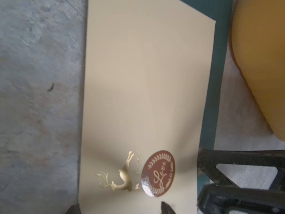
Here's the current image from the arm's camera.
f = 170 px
Question: Determine the left-right offset of the brown round seal near 157,172 from the fingertips. I need it in cm. Format: JSON Count left as positive.
Answer: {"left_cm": -2.6}

Question: What lateral offset separates the storage box near 279,58 from the gripper's fingertips, in cm? Format: JSON Use signs: + is left.
Answer: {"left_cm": -12.1}

Question: Forward distance along the gripper's pointing direction, fingertips to the storage box near 279,58, in cm? Format: JSON
Answer: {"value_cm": 7.2}

Question: Approach-axis distance from fingertips to the brown round seal near 157,172, please. I need it in cm. Format: JSON
Answer: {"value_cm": 3.1}

